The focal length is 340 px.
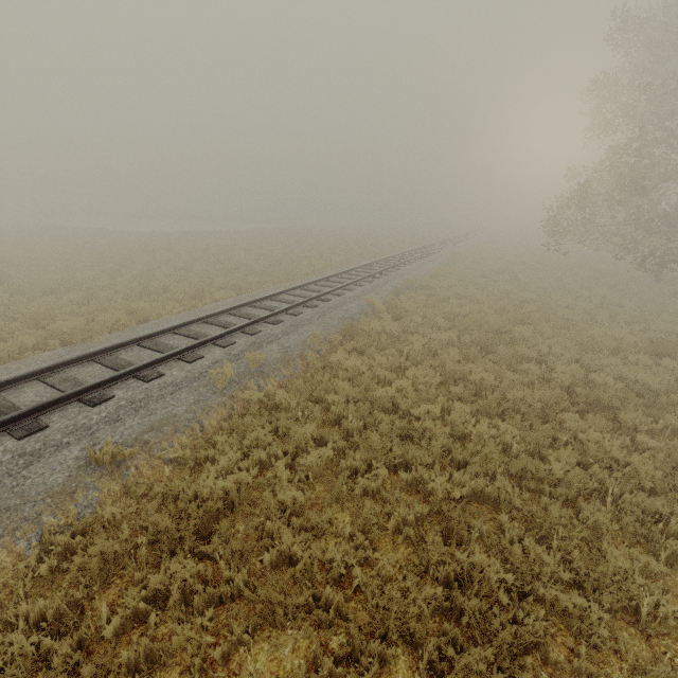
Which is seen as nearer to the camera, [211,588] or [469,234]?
[211,588]

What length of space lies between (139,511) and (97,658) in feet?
5.86

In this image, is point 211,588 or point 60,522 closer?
point 211,588

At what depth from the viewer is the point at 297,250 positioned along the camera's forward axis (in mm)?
28156

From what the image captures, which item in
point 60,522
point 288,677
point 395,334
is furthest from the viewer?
point 395,334

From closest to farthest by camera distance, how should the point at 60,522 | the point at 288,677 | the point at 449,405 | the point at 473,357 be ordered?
the point at 288,677 < the point at 60,522 < the point at 449,405 < the point at 473,357

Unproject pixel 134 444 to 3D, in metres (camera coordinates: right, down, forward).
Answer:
(-3.40, 1.75, 5.62)

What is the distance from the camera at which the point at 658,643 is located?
3.71 meters

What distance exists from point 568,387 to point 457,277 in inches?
517

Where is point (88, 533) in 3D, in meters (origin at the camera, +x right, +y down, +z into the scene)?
(-3.37, 2.61, 4.55)

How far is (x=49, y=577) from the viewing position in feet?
12.9

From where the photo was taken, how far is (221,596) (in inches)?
151

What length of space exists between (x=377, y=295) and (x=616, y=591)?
41.3 feet

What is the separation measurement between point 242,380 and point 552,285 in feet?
60.8

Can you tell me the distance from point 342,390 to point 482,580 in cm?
437

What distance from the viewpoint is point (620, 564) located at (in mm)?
3713

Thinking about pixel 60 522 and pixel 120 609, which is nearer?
pixel 120 609

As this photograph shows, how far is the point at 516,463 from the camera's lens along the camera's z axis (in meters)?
5.51

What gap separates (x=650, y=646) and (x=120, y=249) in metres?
30.6
